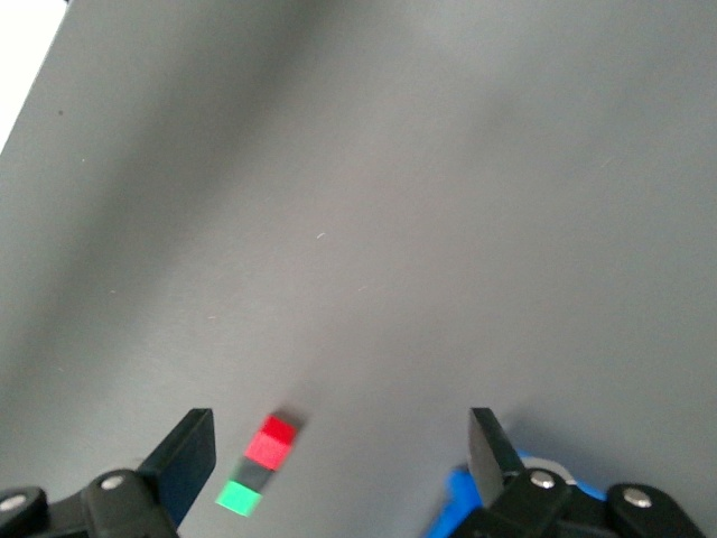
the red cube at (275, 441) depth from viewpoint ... 469 mm
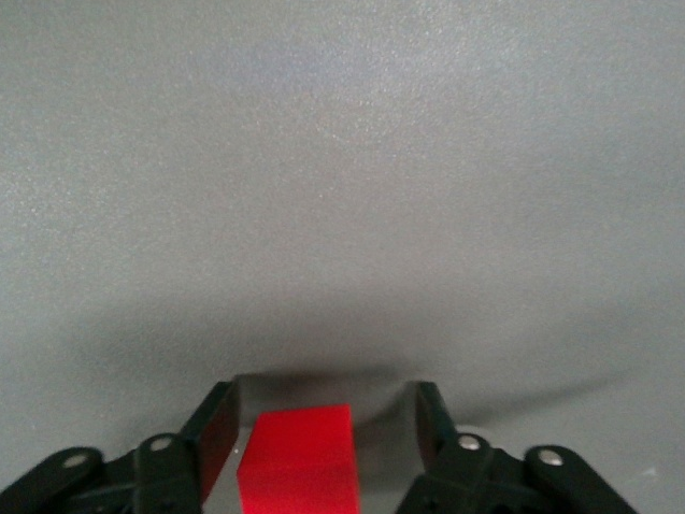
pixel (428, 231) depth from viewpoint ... 149 mm
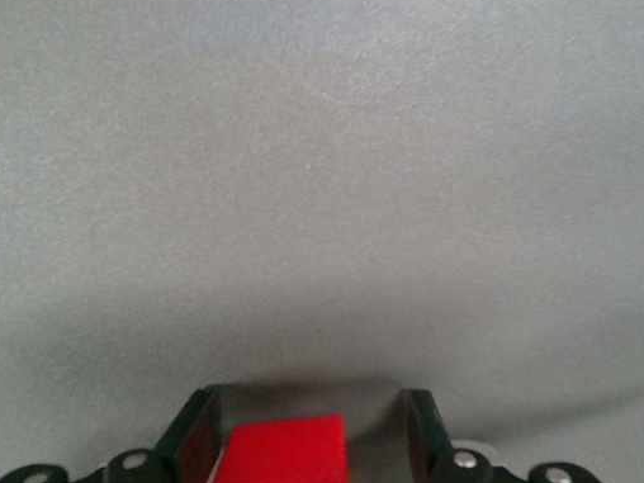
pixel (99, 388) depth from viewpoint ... 152 mm
